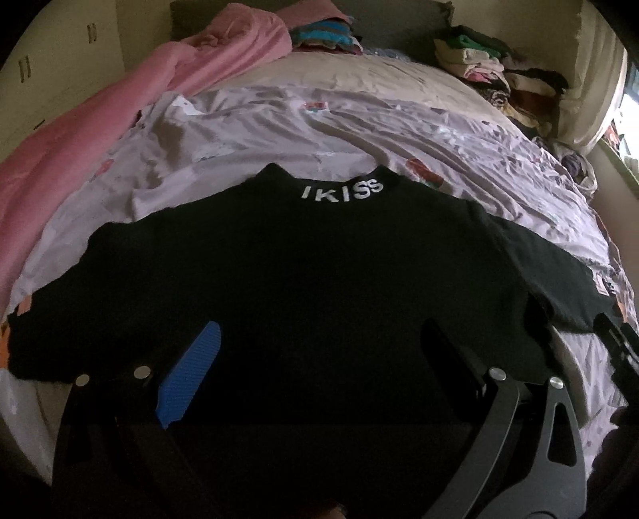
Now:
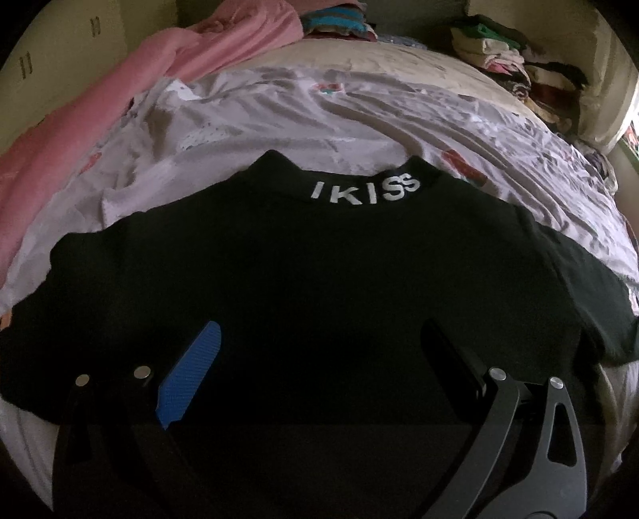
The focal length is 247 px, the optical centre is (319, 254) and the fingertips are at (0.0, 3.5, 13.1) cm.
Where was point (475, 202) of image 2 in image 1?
[432, 199]
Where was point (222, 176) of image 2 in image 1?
[236, 181]
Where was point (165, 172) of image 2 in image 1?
[187, 177]
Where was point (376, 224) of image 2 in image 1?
[352, 218]
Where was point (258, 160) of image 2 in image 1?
[262, 170]
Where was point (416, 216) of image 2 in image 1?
[384, 211]
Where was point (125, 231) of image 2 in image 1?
[157, 222]
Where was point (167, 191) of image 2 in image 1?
[190, 192]
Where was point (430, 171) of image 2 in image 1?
[393, 176]
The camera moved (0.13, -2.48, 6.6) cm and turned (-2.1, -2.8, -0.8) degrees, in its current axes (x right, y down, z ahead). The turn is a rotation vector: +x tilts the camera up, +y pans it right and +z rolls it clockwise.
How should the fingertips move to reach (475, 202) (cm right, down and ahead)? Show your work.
Same point in image 1: (432, 199)
Lens distortion: too large to triangulate
Depth ~ 17.5 cm
Right of the camera ~ 13.3 cm
Down from the camera ~ -4.4 cm
Offset = (right, down, depth) - fingertips = (13.3, -4.4, 17.5) - (0.0, 3.5, 13.1) = (13.3, -7.9, 4.4) cm
Between the fingers? no
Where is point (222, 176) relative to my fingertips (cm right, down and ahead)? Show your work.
Same point in image 1: (236, 181)
Lens distortion: small
Without the rotation = (236, 181) rotated by (2.1, 2.8, 0.8) degrees = (249, 171)
Disparity in x = 249 - 222 = 27 px
Pixels from centre = 249 - 319 = -70 px
Depth = (focal length * move right - pixels from centre * move ahead) / disparity = (247 * 0.13 - (-70) * 6.6) / 27 = (32.11 - (-462)) / 27 = 494.11 / 27 = 18.3 cm
Right of the camera ~ -7.9 cm
Down from the camera ~ -6.4 cm
Offset = (right, down, depth) - fingertips = (-7.9, -6.4, 18.3) - (0.0, 3.5, 13.1) = (-7.9, -9.9, 5.2) cm
Between the fingers? no
